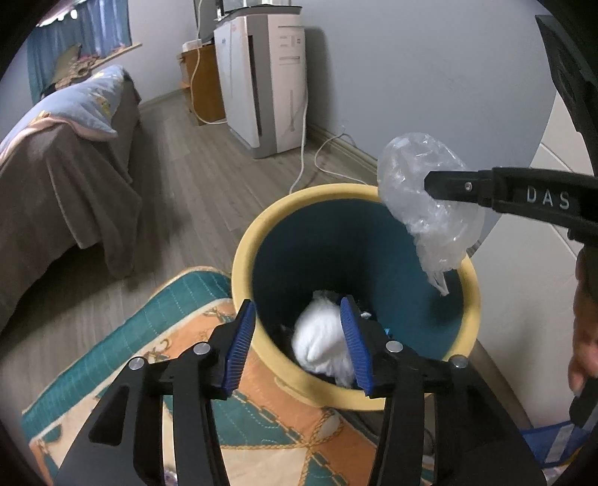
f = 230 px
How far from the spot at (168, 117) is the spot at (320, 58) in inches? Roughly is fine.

55

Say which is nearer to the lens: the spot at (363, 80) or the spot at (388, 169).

spot at (388, 169)

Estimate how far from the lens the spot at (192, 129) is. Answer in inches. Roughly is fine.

45

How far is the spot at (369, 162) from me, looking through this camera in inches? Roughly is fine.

28

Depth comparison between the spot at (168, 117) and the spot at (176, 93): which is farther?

spot at (176, 93)

